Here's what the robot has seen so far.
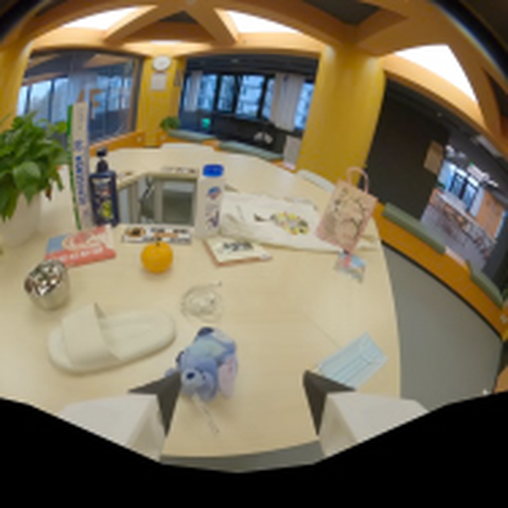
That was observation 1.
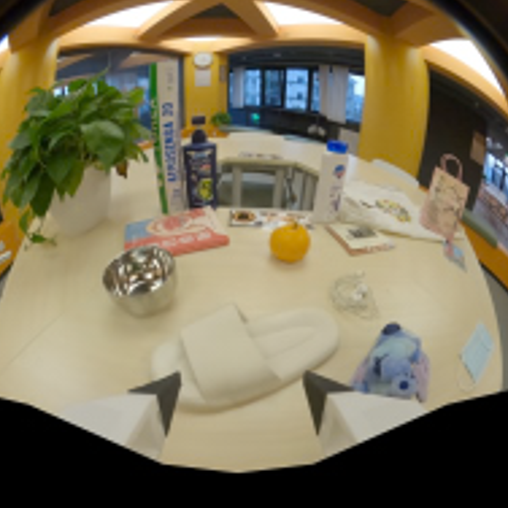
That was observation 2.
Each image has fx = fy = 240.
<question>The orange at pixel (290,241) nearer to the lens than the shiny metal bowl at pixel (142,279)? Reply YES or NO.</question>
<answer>NO</answer>
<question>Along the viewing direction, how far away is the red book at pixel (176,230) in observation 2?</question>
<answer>Close to 475 millimeters.</answer>
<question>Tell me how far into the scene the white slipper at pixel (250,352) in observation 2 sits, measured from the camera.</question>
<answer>The white slipper at pixel (250,352) in observation 2 sits about 241 millimeters away.</answer>
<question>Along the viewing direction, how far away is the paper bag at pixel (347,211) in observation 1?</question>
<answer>Close to 730 millimeters.</answer>
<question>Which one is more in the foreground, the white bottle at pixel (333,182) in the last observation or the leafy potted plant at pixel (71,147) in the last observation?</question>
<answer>It looks like the leafy potted plant is nearer.</answer>
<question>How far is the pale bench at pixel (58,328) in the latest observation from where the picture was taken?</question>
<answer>Around 263 millimeters.</answer>
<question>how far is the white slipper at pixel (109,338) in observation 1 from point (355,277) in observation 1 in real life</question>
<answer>Roughly 633 millimeters in a straight line.</answer>
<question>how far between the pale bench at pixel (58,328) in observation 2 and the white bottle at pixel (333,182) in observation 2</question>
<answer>Approximately 613 millimeters.</answer>
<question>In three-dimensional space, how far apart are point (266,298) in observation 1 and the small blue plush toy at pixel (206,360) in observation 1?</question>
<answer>They're about 240 millimeters apart.</answer>
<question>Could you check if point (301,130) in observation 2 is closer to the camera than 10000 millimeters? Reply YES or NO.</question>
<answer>YES</answer>
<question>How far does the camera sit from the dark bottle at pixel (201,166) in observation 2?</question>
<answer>That's 500 millimeters.</answer>
